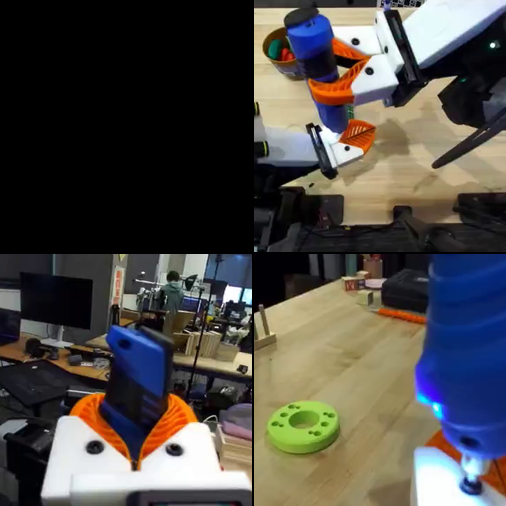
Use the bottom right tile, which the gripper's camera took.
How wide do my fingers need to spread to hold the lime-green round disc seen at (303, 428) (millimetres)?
88mm
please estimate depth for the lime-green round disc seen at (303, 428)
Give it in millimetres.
419mm
